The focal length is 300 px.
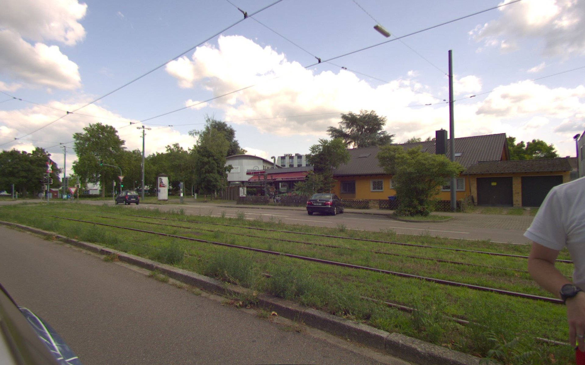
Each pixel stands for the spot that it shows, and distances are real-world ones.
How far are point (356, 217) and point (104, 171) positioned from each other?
2794 inches

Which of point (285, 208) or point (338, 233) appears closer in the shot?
point (338, 233)

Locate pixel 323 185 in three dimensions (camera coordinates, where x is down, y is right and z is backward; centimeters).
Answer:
(36, 374, -3239)

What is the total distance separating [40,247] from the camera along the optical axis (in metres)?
7.93

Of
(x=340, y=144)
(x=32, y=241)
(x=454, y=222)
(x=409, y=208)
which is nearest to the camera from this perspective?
(x=32, y=241)

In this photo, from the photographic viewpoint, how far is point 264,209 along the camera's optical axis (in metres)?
28.8

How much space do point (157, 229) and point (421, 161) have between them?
541 inches

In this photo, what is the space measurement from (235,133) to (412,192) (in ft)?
203

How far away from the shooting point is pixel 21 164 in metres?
73.7

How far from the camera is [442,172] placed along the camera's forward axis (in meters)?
16.3

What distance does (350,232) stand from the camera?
1041 centimetres

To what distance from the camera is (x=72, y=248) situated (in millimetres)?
7610

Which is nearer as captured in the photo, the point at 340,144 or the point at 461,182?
the point at 461,182

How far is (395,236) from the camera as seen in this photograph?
9.36 m

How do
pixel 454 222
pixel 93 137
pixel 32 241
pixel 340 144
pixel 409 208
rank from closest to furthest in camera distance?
pixel 32 241 < pixel 454 222 < pixel 409 208 < pixel 340 144 < pixel 93 137

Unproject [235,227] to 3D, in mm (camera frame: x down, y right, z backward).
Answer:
(1807, -2105, -12112)

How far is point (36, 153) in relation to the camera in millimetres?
78436

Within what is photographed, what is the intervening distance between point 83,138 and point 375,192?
234 ft

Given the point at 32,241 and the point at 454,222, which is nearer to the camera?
the point at 32,241

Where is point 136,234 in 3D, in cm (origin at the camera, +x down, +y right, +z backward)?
(179, -522, -1049)

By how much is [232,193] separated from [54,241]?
40.9m

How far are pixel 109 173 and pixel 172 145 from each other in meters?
16.8

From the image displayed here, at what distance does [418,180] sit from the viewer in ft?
57.5
